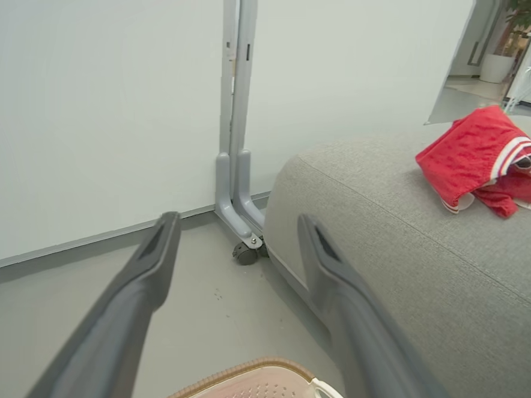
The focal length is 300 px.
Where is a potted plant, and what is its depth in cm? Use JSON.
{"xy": [500, 65], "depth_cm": 397.7}
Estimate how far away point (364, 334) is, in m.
0.066
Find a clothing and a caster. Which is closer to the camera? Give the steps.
Clothing: at (484, 161), depth ≈ 36.0 cm
Caster: at (244, 254), depth ≈ 76.2 cm
Depths: 36.0 < 76.2
Answer: clothing
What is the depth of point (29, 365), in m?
0.523
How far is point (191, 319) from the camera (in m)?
0.631
